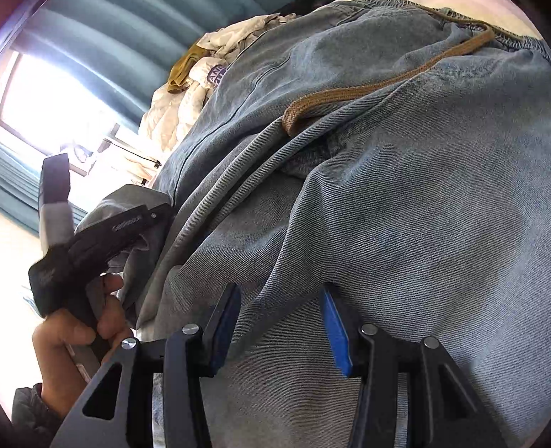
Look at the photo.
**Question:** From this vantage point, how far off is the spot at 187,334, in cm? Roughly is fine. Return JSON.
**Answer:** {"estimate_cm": 7}

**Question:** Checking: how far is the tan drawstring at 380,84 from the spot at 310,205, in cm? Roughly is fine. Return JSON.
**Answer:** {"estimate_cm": 11}

